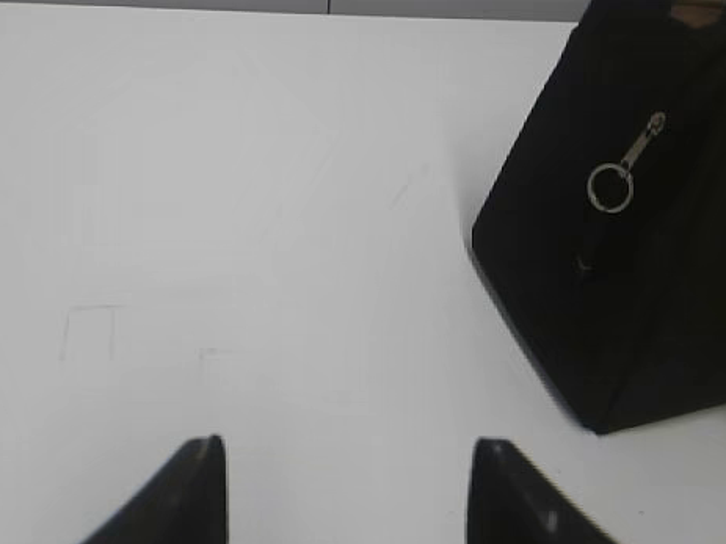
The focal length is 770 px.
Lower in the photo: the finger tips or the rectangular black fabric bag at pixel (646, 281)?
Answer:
In the photo, the finger tips appear lower than the rectangular black fabric bag at pixel (646, 281).
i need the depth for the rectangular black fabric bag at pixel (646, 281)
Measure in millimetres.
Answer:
The camera is 346 millimetres from the rectangular black fabric bag at pixel (646, 281).
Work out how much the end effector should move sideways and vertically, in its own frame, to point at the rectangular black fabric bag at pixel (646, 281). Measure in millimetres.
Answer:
To line the gripper up with the rectangular black fabric bag at pixel (646, 281) in its own frame, it should move 135 millimetres to the right and 45 millimetres down.
